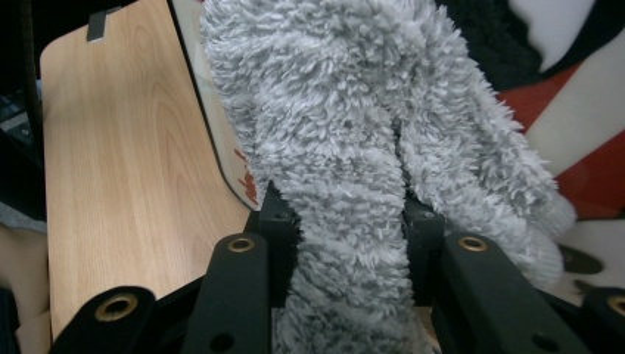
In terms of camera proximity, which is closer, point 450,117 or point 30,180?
point 450,117

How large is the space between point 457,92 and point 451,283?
0.04 meters

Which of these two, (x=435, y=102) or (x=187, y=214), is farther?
(x=187, y=214)

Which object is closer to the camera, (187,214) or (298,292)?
(298,292)

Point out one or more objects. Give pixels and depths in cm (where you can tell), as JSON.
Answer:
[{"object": "grey cloth", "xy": [354, 148], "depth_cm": 7.7}, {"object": "board", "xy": [560, 148]}]

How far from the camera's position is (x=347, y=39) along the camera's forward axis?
0.07 m

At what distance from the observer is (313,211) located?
3.09 inches

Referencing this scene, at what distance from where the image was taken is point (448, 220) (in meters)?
0.08

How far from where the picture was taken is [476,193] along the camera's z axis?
8.1 cm

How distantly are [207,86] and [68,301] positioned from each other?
0.700 feet

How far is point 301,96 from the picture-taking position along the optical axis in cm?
7.8

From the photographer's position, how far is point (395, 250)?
76 mm

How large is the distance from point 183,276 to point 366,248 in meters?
0.20

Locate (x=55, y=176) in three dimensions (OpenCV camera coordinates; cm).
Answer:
(-24.4, 0.0, 30.2)

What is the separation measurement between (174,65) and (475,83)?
32.8cm

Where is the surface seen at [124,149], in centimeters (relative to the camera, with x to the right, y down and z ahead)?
(-17.6, -2.5, 29.9)

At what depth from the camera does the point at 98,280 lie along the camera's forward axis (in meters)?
0.25

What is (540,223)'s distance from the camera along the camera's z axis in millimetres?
82
